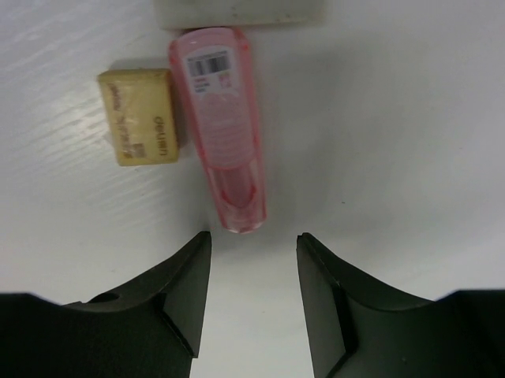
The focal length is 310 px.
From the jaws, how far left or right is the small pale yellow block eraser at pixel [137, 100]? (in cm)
3.7 cm left.
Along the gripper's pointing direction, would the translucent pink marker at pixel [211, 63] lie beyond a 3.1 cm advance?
No.
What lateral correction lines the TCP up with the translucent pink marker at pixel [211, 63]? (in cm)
1.2 cm left.
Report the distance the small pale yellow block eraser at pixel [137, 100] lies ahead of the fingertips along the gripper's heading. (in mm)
Approx. 10 mm.
